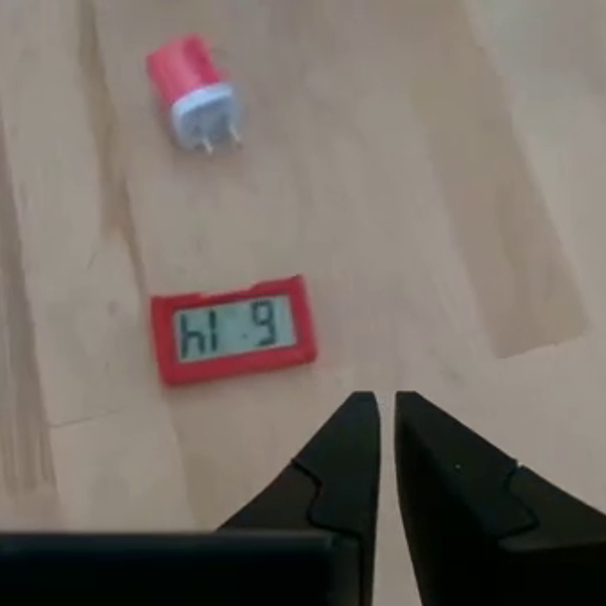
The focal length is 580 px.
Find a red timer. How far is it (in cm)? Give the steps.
Pixel: (230, 332)
Edge pixels: (154, 342), (310, 320)
Span in pixels = √((310 − 154)² + (342 − 320)²) = 158 px
Real span ≈ 6.1 cm
Depth = focal length × real span ÷ span in pixels = 580 × 6.1 ÷ 158 = 22.4 cm
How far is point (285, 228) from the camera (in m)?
0.260
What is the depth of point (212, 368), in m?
0.226
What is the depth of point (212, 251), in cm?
25.3
